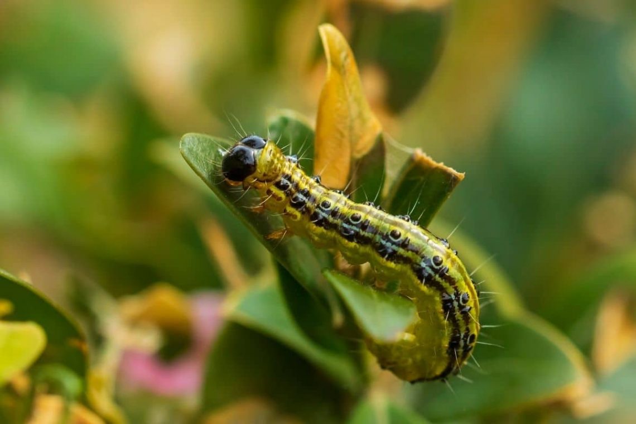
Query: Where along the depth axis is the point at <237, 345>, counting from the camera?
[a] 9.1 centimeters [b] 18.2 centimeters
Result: a
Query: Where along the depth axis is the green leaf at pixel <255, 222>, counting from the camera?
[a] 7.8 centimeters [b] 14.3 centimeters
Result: a
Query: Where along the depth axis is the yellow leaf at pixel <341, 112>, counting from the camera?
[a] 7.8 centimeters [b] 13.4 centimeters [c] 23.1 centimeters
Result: a
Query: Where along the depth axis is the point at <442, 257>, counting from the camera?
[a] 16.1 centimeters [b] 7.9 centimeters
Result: b
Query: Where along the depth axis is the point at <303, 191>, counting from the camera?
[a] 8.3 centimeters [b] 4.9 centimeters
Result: a
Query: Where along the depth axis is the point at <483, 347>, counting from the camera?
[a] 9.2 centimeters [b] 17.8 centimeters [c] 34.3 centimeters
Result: a
